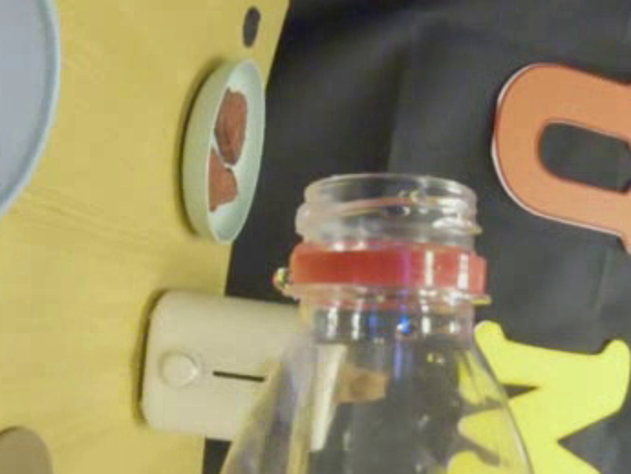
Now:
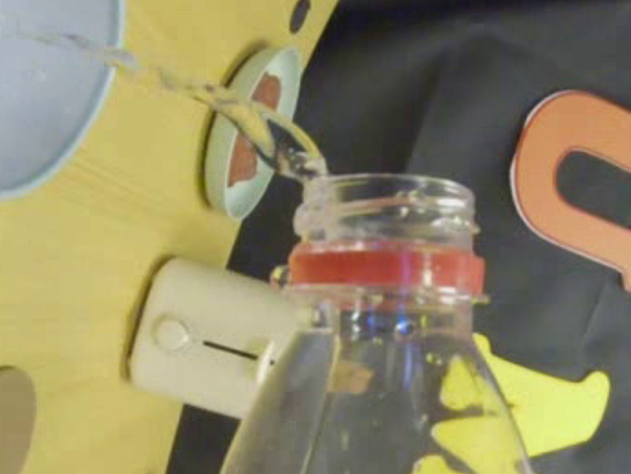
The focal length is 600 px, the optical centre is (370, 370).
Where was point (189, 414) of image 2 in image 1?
[211, 448]
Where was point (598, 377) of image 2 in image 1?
[618, 346]
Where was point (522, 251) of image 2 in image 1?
[518, 231]
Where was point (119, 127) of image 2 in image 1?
[85, 161]
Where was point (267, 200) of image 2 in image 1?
[253, 220]
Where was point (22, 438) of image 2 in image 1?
out of view
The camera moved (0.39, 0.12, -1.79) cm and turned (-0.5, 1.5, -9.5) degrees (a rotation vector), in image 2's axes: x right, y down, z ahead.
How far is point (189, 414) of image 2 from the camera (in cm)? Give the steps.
Same point in image 1: (211, 448)
Lens distortion: too large to triangulate
Depth by eye ≈ 82.6 cm
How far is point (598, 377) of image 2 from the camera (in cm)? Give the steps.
Same point in image 1: (618, 346)
Lens distortion: too large to triangulate
Depth by eye ≈ 92.3 cm
